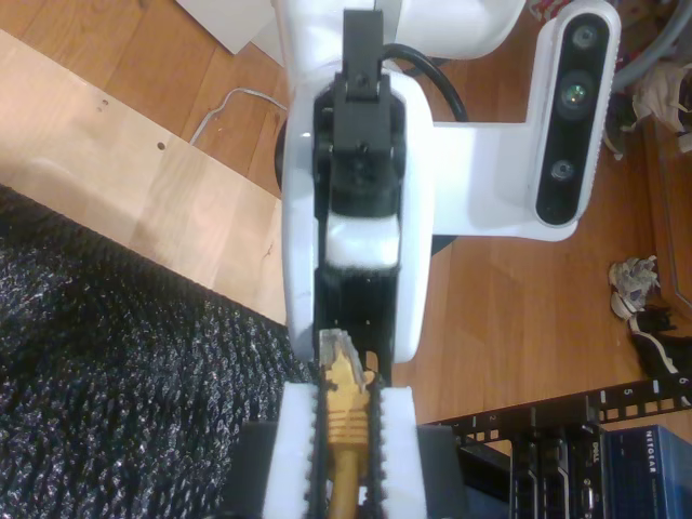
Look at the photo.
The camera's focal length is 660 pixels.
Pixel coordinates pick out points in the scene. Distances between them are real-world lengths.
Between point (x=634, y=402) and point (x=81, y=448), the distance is 0.4 m.
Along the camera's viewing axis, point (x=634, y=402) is 0.5 m out.
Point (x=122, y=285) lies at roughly 0.5 m from the camera.
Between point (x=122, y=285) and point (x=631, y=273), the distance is 2.9 m.
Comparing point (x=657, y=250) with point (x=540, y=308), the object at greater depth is point (x=657, y=250).
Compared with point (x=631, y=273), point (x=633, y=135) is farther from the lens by 0.6 m.
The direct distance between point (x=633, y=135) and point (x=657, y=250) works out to 0.7 m.
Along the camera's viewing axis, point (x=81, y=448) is 0.4 m out.
